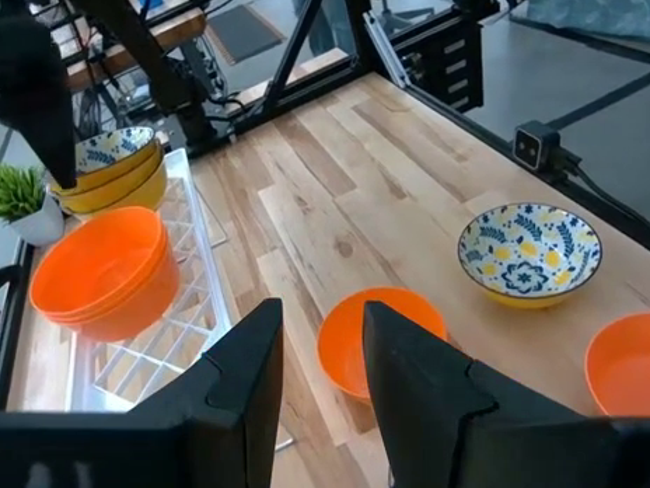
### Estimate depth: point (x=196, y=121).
82.5 centimeters

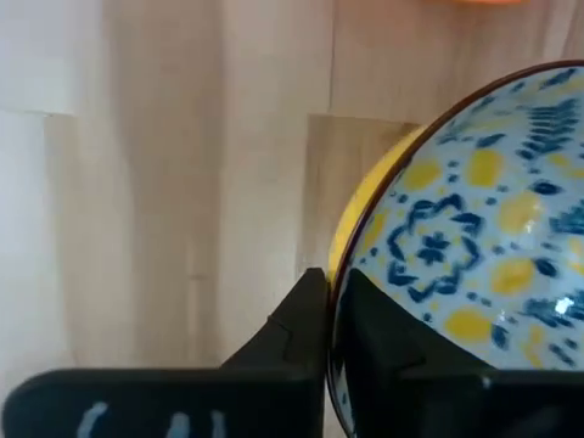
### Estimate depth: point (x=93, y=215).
15.6 centimeters

